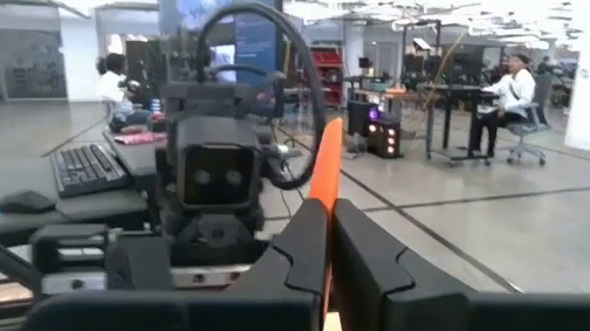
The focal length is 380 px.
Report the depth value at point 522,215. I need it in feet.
10.8 feet

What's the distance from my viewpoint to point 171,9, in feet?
3.8 feet

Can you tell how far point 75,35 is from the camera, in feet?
17.5 feet

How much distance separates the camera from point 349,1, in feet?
17.7 feet

